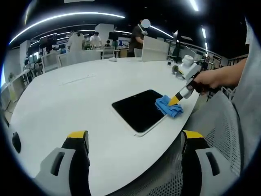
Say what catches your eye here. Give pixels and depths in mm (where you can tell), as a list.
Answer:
- mirror (141, 109)
- grey mesh chair (222, 134)
- cloth (169, 107): 308 mm

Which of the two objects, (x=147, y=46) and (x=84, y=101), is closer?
(x=84, y=101)

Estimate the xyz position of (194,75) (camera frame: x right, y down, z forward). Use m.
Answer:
(0.215, -0.078, 0.247)

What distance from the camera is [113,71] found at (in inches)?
26.05

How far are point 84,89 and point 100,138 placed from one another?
0.31 metres

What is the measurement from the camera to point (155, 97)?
15.41 inches

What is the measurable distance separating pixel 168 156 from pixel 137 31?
6.127 ft

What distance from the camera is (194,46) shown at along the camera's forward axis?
13.296 feet

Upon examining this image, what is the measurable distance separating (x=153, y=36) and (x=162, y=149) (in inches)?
241.54

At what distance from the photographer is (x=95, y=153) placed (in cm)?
16.6

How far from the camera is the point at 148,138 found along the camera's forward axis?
21.9cm

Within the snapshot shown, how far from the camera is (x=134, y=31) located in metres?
1.36

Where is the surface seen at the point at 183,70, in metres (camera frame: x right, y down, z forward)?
(0.177, -0.100, 0.261)

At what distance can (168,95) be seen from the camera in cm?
42.3

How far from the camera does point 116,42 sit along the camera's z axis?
332.6 cm

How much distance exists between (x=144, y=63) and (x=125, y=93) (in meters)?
0.75

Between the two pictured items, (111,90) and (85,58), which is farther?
(85,58)

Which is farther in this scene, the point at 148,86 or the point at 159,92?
the point at 148,86
